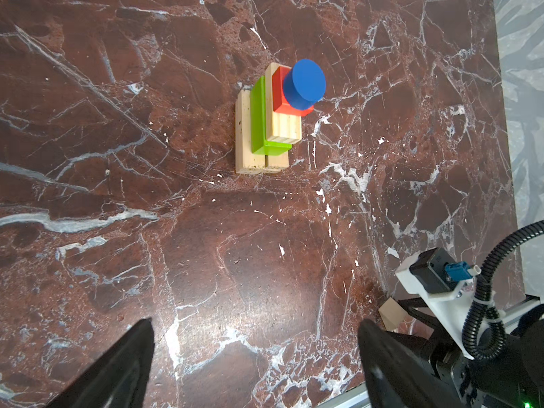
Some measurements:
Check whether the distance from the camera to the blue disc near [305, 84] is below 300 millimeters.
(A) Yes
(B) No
A
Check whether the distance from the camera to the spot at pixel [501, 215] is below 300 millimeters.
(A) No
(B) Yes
A
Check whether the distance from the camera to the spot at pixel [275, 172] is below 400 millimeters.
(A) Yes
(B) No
A
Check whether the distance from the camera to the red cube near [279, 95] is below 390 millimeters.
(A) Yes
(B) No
A
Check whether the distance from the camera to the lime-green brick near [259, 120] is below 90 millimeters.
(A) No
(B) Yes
A
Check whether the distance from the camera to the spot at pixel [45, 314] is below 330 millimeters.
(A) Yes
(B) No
A
